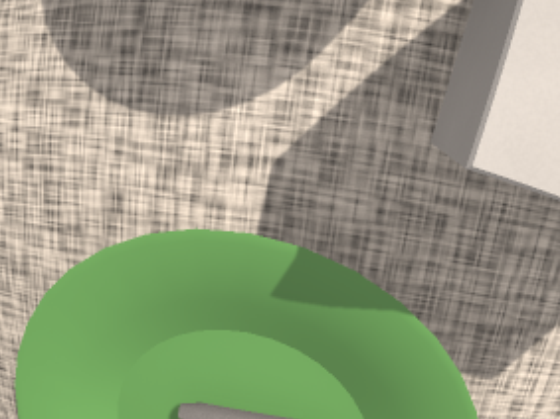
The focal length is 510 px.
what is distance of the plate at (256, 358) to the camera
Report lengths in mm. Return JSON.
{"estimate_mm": 156}

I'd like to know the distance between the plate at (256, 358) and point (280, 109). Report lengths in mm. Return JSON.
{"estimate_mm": 77}

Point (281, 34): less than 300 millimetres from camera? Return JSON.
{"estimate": true}

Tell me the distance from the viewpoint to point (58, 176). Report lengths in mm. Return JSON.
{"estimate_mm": 158}

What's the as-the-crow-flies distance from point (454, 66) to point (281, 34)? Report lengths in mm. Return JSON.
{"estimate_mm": 48}

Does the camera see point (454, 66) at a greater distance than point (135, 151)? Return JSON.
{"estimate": false}

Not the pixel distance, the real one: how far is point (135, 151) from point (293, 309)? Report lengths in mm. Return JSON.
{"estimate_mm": 68}

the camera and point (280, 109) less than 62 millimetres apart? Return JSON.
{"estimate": false}

